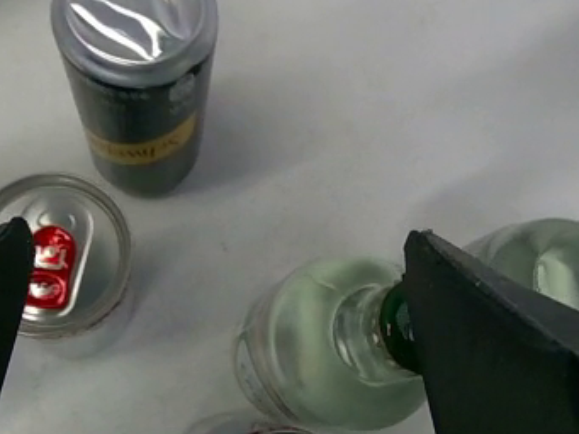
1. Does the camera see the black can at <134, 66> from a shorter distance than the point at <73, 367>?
yep
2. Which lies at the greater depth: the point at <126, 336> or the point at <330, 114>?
the point at <330, 114>
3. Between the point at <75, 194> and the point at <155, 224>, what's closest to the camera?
the point at <75, 194>
